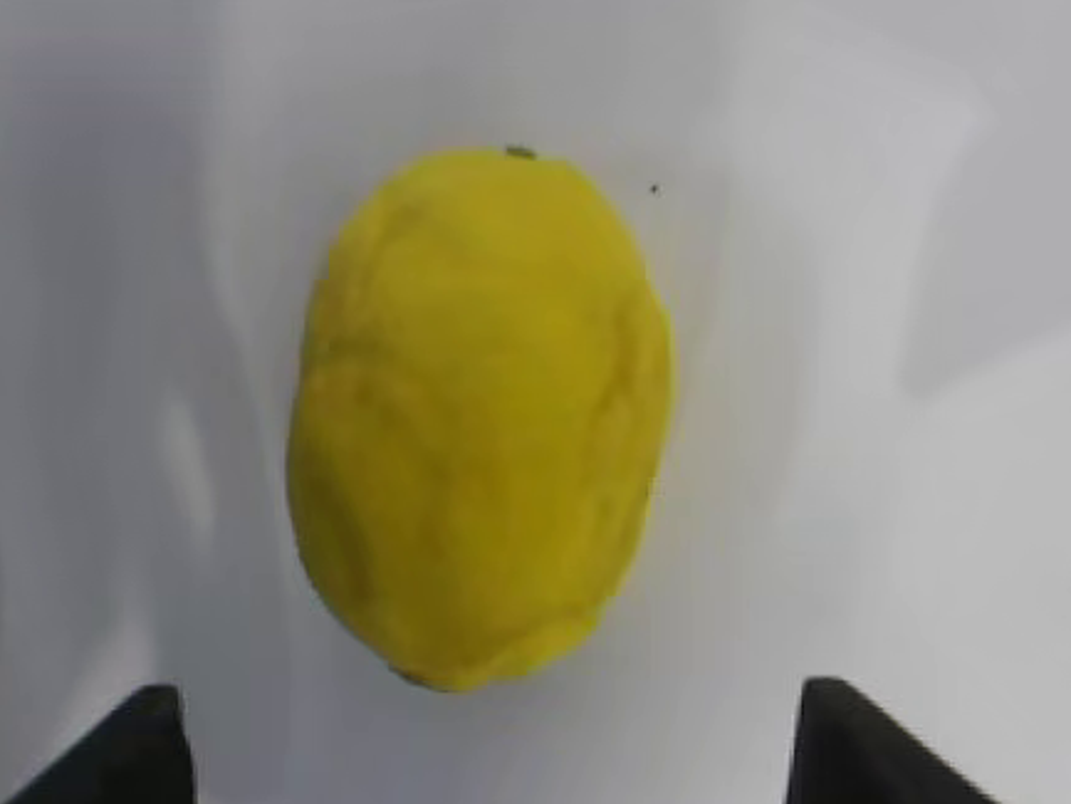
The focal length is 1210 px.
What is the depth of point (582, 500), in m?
0.15
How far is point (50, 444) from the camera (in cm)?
20.5
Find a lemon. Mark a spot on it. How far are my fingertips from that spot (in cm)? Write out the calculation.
Where the fingertips would meet: at (480, 765), depth ≈ 12.1 cm
Lemon: at (481, 419), depth ≈ 14.0 cm
Ahead = object depth - fingertip depth = 14.0 - 12.1 = 1.9 cm
Right of the fingertips ≈ 0.0 cm
Down from the fingertips ≈ -3.6 cm
Total distance = √(ahead² + right² + down²) = √(1.9² + 0.0² + (-3.6)²) = 4.1 cm
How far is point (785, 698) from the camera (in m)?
0.18
